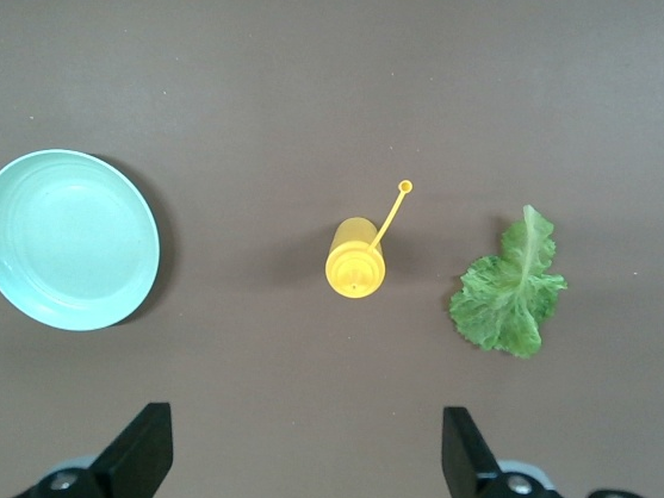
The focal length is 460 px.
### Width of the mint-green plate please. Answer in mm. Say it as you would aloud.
Two hundred millimetres.

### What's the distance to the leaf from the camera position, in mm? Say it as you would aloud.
Five hundred millimetres.

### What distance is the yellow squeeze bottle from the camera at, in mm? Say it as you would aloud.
Three hundred fifty-seven millimetres.

